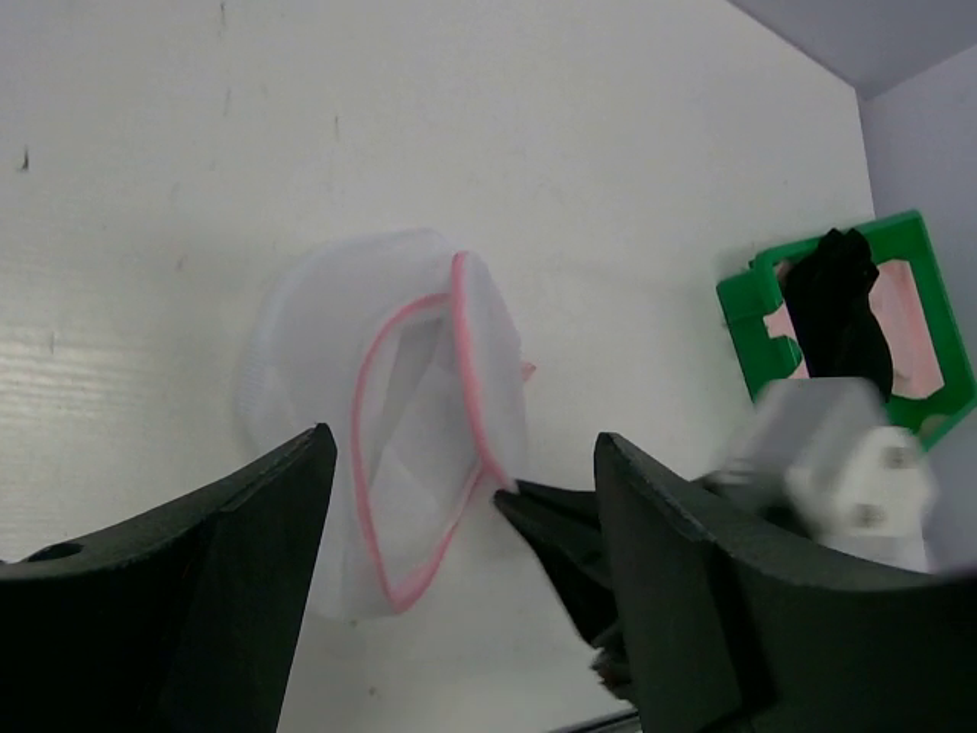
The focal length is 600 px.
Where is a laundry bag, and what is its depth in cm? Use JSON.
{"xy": [385, 339], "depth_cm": 36.7}
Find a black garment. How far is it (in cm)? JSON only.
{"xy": [829, 286], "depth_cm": 56.0}
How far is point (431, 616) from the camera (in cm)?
35.6
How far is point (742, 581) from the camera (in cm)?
6.5
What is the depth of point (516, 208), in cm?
44.6
